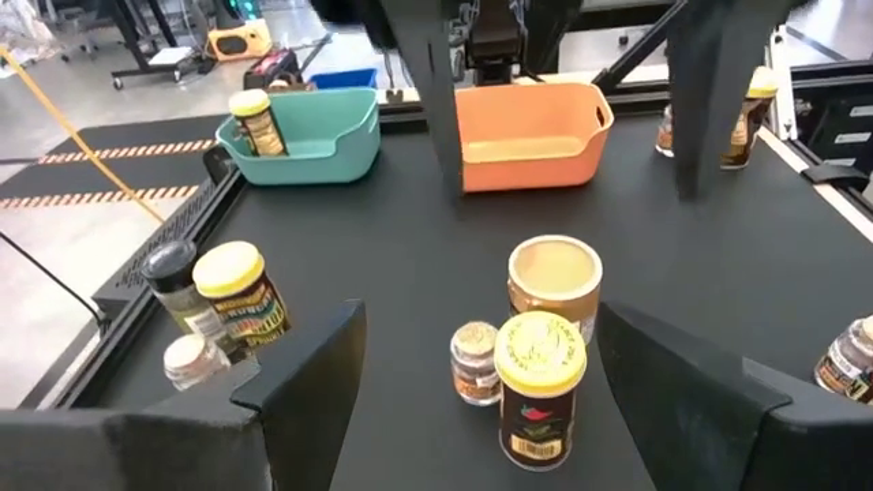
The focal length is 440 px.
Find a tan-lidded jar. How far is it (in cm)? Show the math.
Location: (555, 266)
Opposite edges: (508, 278), (597, 293)
Size in pixels = sqrt((597 - 508)^2 + (293 - 278)^2) = 90 px
Actual size ≈ 5.5 cm
Depth = focal length * actual size / size in pixels = 440 * 5.5 / 90 = 26.9 cm
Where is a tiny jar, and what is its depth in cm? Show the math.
Location: (474, 374)
Opposite edges: (472, 322), (477, 405)
Size in pixels = sqrt((477 - 472)^2 + (405 - 322)^2) = 83 px
Actual size ≈ 6.5 cm
Depth = focal length * actual size / size in pixels = 440 * 6.5 / 83 = 34.5 cm
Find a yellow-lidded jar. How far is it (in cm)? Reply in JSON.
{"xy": [232, 280], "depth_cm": 32.3}
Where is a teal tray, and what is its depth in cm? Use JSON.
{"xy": [329, 117], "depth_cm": 67.2}
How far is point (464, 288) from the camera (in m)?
0.434
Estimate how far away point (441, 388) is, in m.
0.355
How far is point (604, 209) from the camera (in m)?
0.501
